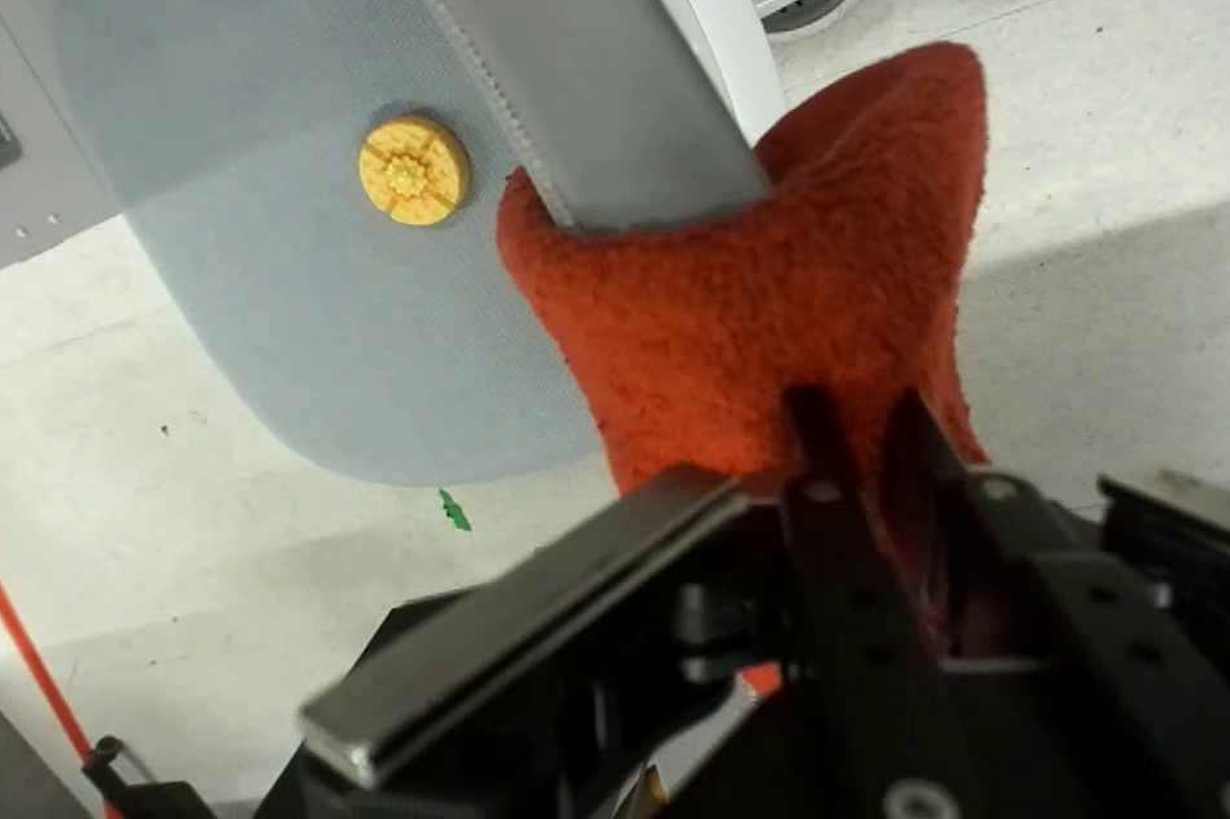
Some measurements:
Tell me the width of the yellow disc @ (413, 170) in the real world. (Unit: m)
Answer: About 0.078 m
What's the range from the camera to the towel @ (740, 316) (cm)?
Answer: About 14.7 cm
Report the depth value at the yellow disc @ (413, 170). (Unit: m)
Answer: About 0.636 m
